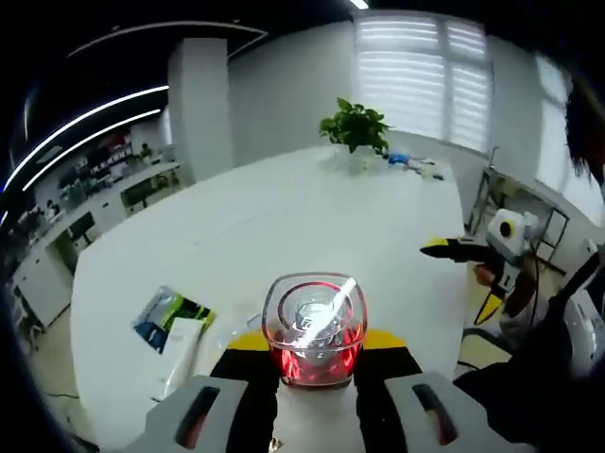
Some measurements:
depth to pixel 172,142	87.5 in.
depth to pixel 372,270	14.6 in.
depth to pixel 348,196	26.2 in.
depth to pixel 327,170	37.4 in.
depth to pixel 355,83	72.7 in.
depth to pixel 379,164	42.9 in.
